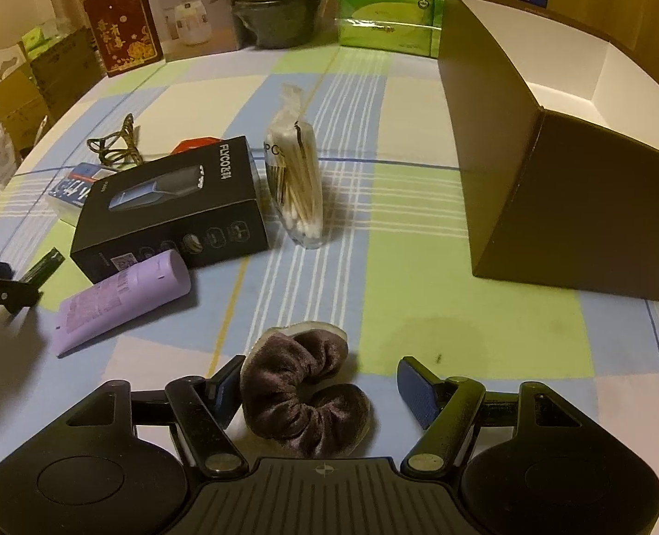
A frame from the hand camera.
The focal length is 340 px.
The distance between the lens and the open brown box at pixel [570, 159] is 119 millimeters.
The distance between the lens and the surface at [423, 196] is 248 millimeters.
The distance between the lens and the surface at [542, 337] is 176 millimeters.
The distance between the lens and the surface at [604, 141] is 105 millimeters.
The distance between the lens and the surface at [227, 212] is 190 millimeters.
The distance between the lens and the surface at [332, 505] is 46 millimeters.
